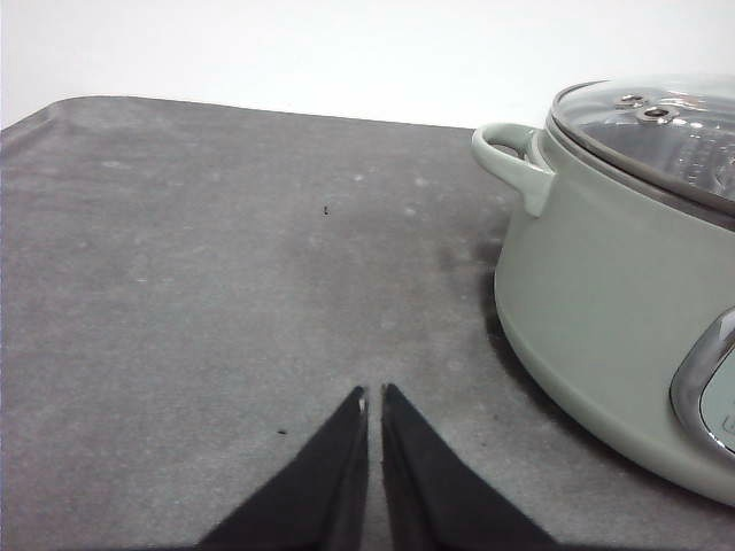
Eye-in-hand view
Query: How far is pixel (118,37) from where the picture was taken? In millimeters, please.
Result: 654
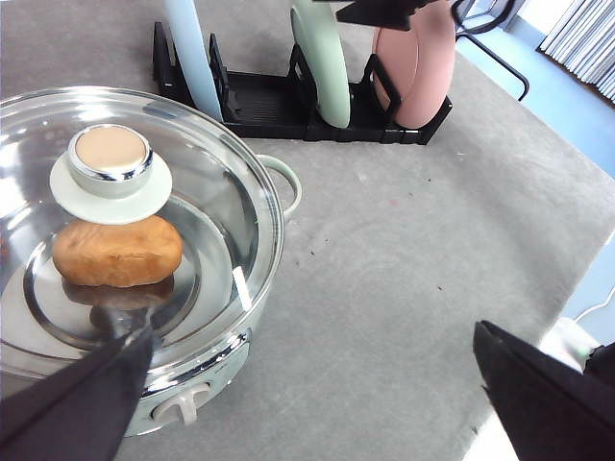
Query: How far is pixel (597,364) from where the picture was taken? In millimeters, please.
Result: 525
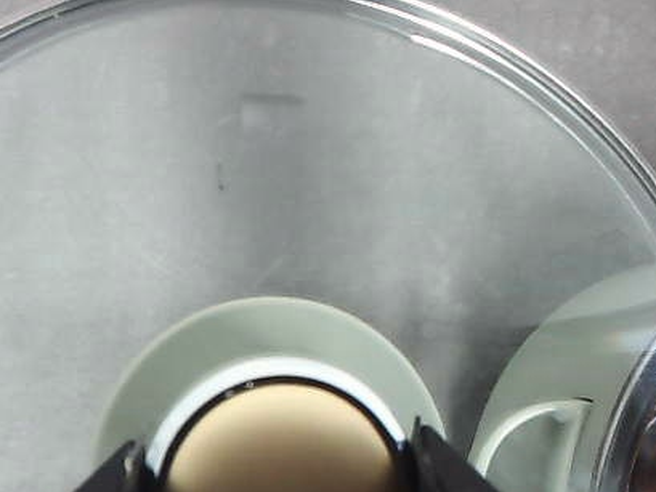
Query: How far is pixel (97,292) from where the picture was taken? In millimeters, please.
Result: 372
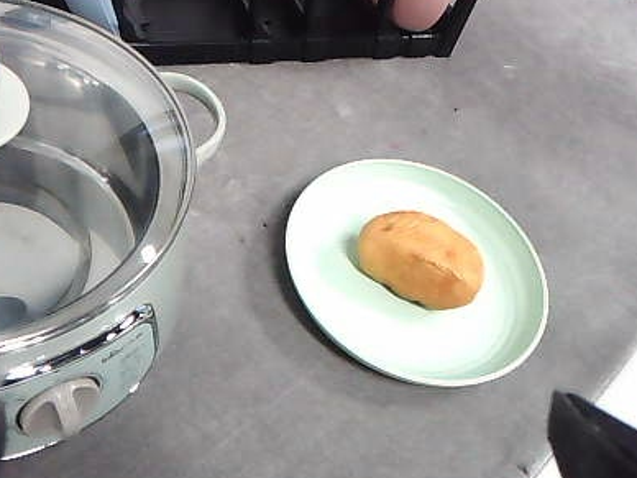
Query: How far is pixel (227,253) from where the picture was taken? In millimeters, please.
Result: 546
